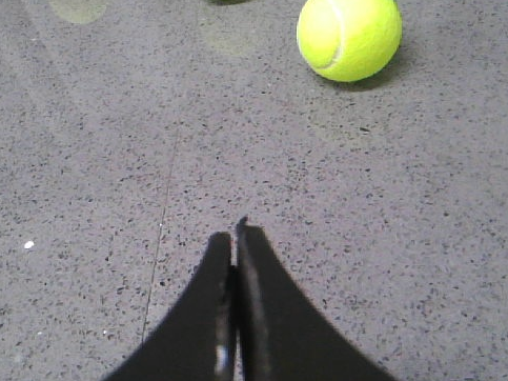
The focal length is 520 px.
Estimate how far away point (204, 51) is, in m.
0.418
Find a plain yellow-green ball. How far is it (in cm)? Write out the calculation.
Pixel: (349, 25)
Opposite edges: (297, 30), (401, 30)
Span in pixels = 401 − 297 = 104 px
Real span ≈ 6.6 cm
Distance = focal length × real span ÷ span in pixels = 520 × 6.6 ÷ 104 = 33.0 cm
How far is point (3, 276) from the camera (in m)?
0.291
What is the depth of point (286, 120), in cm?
34.3
